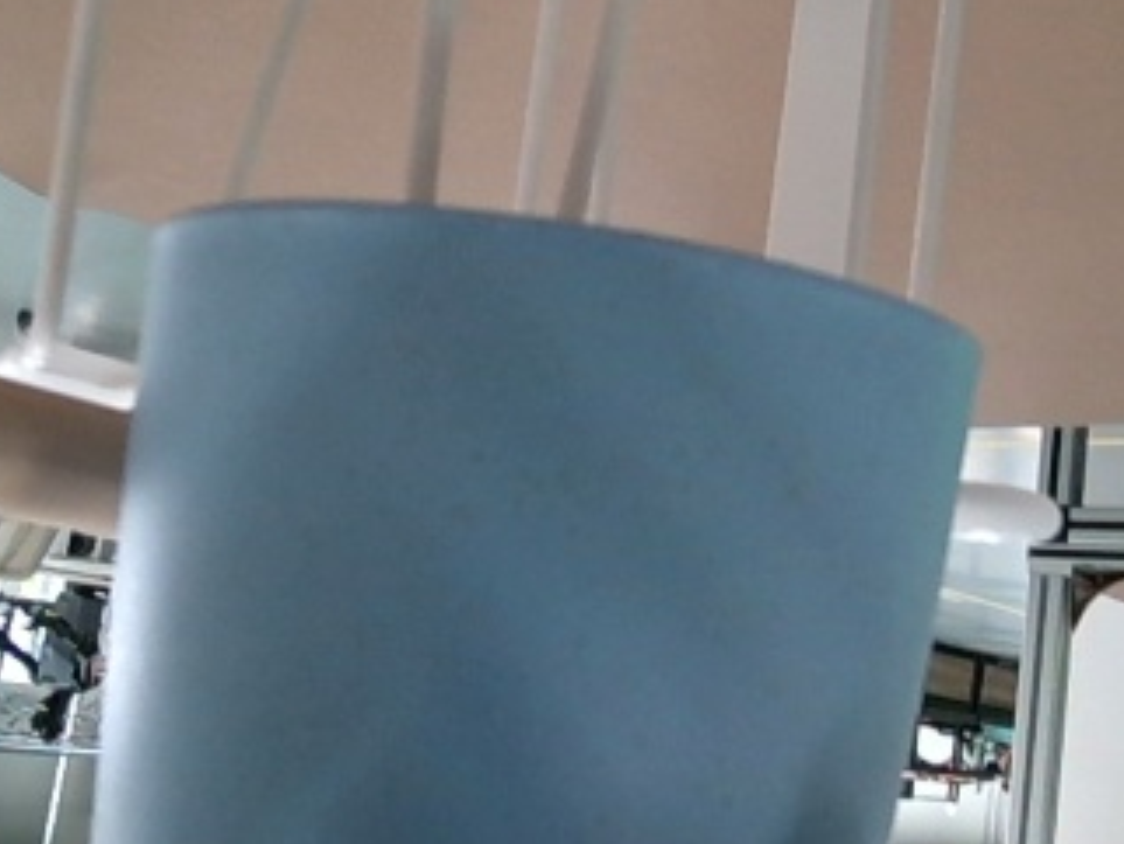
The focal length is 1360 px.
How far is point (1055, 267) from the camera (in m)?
0.520
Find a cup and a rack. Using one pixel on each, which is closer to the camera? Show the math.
Cup: pixel (491, 754), depth ~ 8.8 cm
Rack: pixel (845, 19), depth ~ 25.5 cm
Depths: 8.8 < 25.5
Answer: cup
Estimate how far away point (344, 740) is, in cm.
8.9
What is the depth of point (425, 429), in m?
0.086
